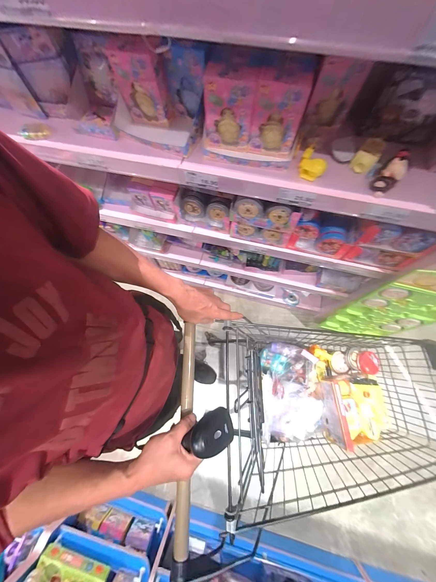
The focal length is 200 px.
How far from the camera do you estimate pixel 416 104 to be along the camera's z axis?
477mm

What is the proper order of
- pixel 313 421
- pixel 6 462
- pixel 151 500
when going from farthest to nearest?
pixel 151 500
pixel 313 421
pixel 6 462

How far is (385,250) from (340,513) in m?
1.328

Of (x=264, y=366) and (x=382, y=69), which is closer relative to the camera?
(x=382, y=69)

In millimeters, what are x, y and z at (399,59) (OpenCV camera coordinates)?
(243, -310, 267)

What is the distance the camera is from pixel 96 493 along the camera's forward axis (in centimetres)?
29.1

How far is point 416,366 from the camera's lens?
660 mm

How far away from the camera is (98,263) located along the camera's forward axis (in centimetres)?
36.7

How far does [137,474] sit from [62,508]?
0.097m

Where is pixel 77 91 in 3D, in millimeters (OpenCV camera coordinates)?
(-411, -581, 583)

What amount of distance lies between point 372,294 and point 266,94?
0.752 metres

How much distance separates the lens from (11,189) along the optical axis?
21.2cm

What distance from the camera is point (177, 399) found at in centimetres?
60.4

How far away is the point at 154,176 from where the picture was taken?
0.560m

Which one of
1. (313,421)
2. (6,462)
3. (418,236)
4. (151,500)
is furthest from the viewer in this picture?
(151,500)

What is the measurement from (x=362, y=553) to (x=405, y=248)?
4.771 ft

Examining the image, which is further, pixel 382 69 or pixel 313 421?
pixel 313 421

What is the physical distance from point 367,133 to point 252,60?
38.8cm

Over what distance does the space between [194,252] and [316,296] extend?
785 mm

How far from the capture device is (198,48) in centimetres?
43.0

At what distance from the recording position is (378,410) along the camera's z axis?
698 mm

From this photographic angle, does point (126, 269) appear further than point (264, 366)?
No

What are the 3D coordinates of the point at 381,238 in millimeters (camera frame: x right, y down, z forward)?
(501, -162, 614)
